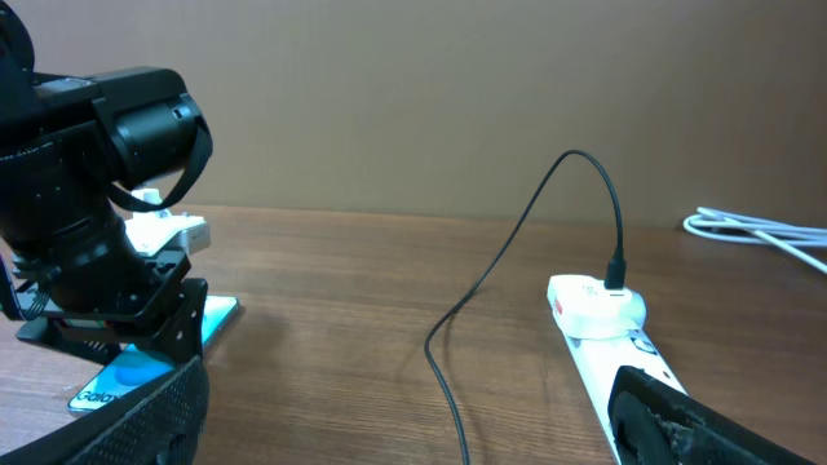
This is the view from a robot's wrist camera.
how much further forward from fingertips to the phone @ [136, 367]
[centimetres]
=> Estimated 18.7 centimetres.
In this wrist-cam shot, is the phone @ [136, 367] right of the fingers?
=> No
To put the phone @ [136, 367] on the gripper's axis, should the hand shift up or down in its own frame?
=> The gripper should go down.
